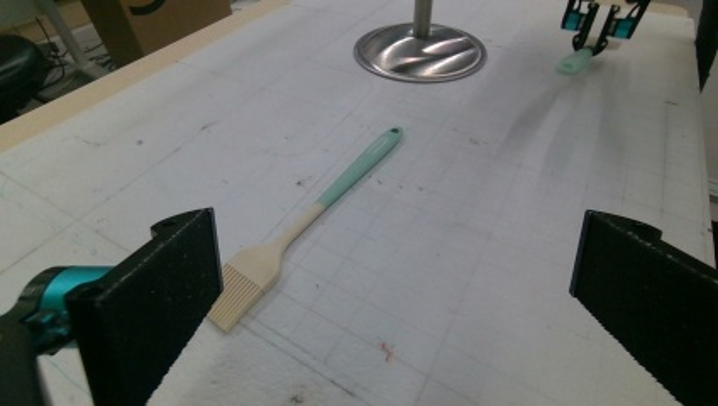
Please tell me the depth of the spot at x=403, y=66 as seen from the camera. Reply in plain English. The camera's distance to the spot at x=403, y=66 comes out to 38.5 centimeters.
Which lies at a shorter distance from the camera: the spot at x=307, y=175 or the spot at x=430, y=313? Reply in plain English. Weighing the spot at x=307, y=175 against the spot at x=430, y=313 for camera distance, the nearer is the spot at x=430, y=313.
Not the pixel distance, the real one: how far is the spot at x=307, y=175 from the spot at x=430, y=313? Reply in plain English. The estimated distance from the spot at x=430, y=313 to the spot at x=307, y=175 is 13.9 centimeters.
